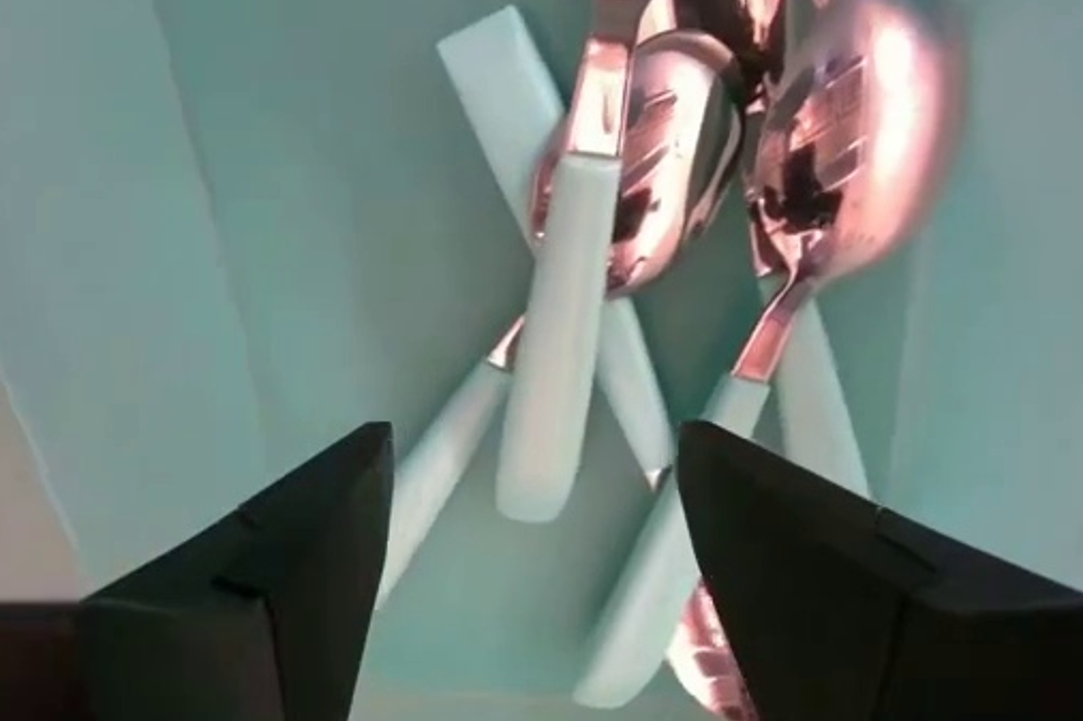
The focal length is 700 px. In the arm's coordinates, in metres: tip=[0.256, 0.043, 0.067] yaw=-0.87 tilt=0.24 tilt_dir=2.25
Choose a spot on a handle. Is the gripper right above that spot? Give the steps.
Handle: pixel (559, 345)
Where the gripper would land: (583, 369)
Gap right in the image ≈ -0.005 m
Gap up in the image ≈ 0.005 m
Image right, in the arm's axes = (cos(yaw), sin(yaw)) = (cos(-0.87), sin(-0.87)) = (0.645, -0.764)
Image up, in the arm's axes = (-sin(yaw), cos(yaw)) = (0.764, 0.645)
Move = gap right · image right + gap up · image up = -0.005 · (0.645, -0.764) + 0.005 · (0.764, 0.645) = (0.001, 0.007) m
Target = tip + move = (0.256, 0.043) + (0.001, 0.007) = (0.257, 0.050) m
Distance to move = √(0.001² + 0.007²) = 0.007 m
Lined up (within 0.02 m)? 0.007 < 0.02, so yes
